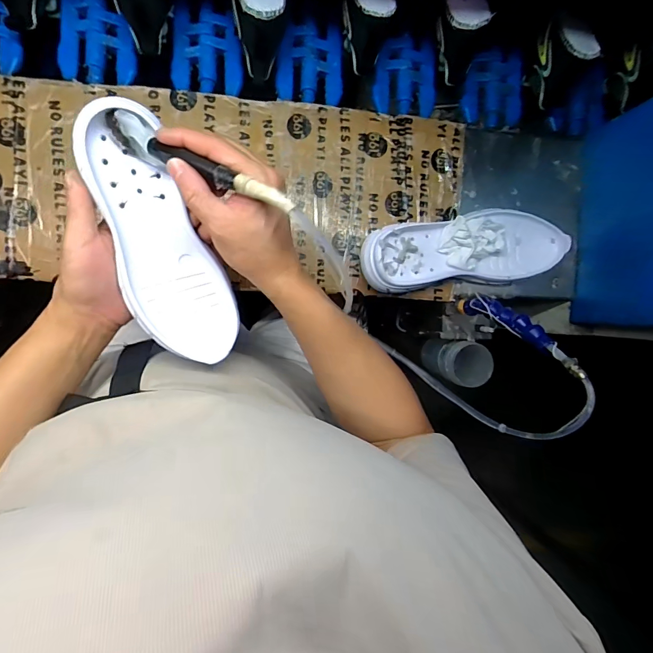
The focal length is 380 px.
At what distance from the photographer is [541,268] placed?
0.536 metres

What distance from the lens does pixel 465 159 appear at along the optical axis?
53.7cm

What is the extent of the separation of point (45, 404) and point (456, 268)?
483mm

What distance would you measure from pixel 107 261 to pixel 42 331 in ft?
0.271

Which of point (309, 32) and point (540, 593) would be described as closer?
point (540, 593)

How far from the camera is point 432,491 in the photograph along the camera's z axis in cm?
25.0

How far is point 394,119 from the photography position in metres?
0.526

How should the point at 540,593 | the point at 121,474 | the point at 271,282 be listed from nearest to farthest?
the point at 540,593 → the point at 121,474 → the point at 271,282

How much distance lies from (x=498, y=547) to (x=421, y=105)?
57.6 cm

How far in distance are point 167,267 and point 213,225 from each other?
9.8 centimetres

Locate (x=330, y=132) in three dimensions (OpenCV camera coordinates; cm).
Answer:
(0.5, -25.6, 50.6)

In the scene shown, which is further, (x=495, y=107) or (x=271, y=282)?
(x=495, y=107)

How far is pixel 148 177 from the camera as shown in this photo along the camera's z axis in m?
0.344

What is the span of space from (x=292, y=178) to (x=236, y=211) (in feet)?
0.758

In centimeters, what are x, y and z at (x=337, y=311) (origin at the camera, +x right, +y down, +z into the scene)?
(1.0, -1.3, 35.1)

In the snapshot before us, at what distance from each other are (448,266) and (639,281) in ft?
0.699

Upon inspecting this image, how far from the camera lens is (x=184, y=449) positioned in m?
0.292

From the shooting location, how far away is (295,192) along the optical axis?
1.663ft

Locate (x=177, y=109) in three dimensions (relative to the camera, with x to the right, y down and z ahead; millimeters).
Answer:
(-186, -271, 479)

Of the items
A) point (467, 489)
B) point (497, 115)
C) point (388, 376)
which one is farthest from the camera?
point (497, 115)

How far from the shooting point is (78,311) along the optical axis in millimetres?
332

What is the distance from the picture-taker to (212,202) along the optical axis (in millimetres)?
295

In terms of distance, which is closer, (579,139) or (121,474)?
(121,474)
